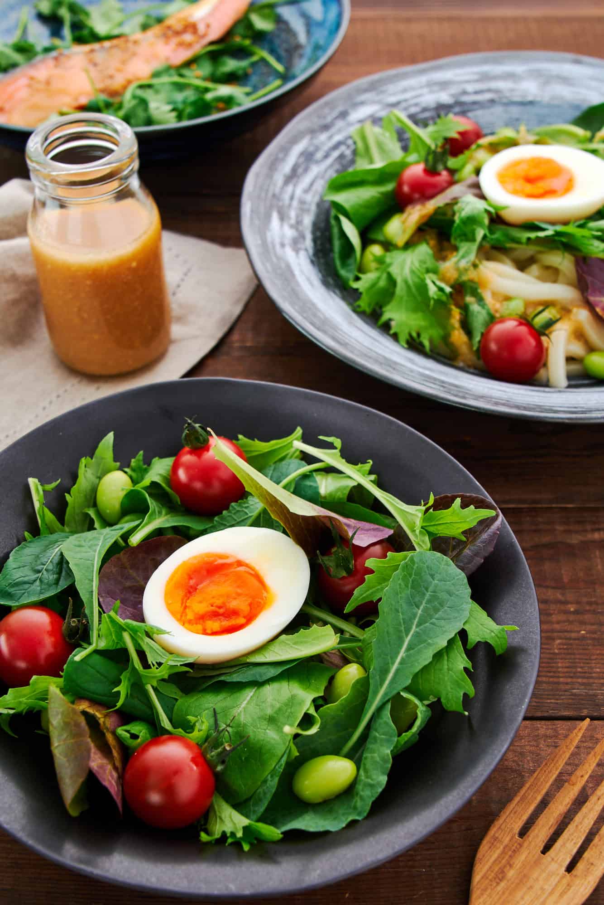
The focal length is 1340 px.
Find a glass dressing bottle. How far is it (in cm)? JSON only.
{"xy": [96, 245], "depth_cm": 52.3}
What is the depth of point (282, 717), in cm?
38.0
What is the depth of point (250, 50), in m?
0.73
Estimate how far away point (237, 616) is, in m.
0.41
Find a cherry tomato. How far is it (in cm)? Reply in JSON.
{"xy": [168, 782], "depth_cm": 35.8}
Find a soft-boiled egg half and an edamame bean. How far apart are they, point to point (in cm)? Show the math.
Soft-boiled egg half: pixel (226, 593), depth: about 42.0 cm
Edamame bean: pixel (323, 778), depth: about 36.8 cm
Gap in the image plane: about 5.4 cm
Depth gap = 42.0 - 36.8 = 5.2 cm
Total distance = sqrt(gap in the image plane^2 + depth gap^2) = sqrt(5.4^2 + 5.2^2) = 7.5 cm
